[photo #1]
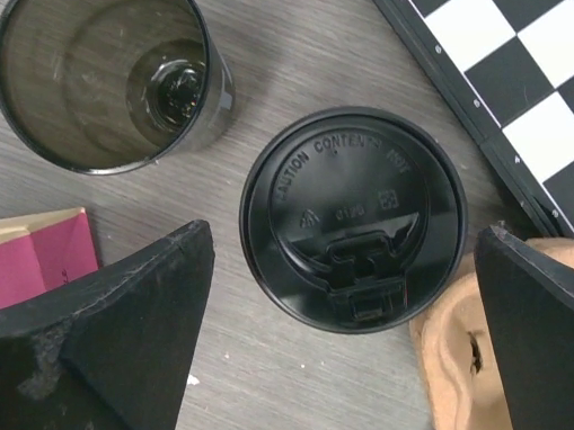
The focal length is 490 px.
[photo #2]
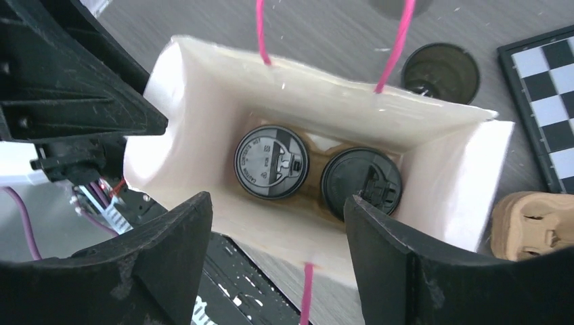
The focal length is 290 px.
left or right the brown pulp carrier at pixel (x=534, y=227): right
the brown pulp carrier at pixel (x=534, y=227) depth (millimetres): 369
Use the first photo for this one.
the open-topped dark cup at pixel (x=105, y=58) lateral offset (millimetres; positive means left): +122
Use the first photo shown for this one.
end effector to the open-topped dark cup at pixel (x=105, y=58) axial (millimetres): 123
